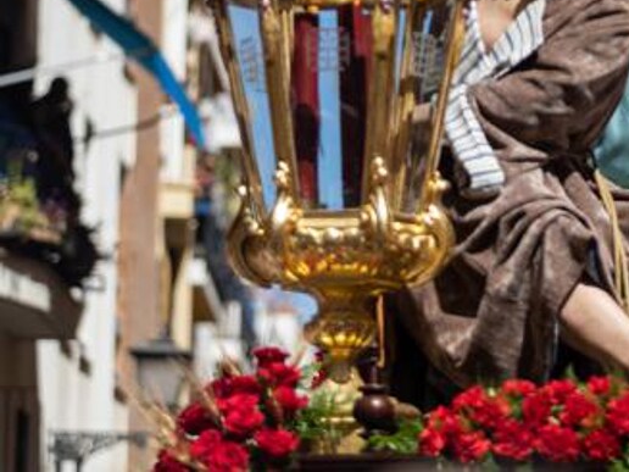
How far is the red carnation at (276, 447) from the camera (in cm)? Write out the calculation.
Endpoints: (253, 444), (299, 444)
True size ~ 10.1 cm
Apparent size = 299 - 253 = 46 px
Focal length ~ 5840 px
Depth = focal length * true size / apparent size = 5840 * 10.1 / 46 = 1282.3 cm
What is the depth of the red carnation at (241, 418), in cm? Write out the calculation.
Endpoints: (242, 392), (242, 438)
True size ~ 10.3 cm
Apparent size = 438 - 392 = 46 px
Depth = focal length * true size / apparent size = 5840 * 10.3 / 46 = 1307.7 cm
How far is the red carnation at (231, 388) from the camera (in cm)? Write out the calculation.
Endpoints: (207, 389), (259, 384)
True size ~ 12.0 cm
Apparent size = sqrt((259 - 207)**2 + (389 - 384)**2) = 52 px
Depth = focal length * true size / apparent size = 5840 * 12.0 / 52 = 1347.7 cm
